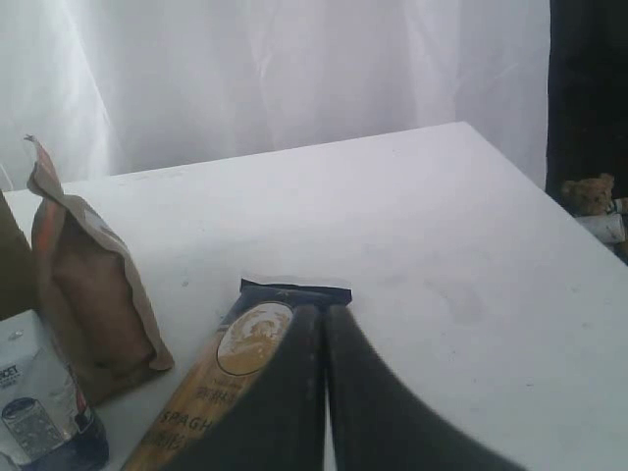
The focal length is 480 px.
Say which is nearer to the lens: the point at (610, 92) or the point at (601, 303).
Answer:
point at (601, 303)
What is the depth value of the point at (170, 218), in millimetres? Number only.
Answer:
602
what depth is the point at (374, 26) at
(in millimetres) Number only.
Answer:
726
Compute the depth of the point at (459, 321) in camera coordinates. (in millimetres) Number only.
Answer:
374
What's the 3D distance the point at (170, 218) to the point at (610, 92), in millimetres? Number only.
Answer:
1401
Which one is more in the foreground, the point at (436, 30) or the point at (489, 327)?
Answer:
point at (489, 327)
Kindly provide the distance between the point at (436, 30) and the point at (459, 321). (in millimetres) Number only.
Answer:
510
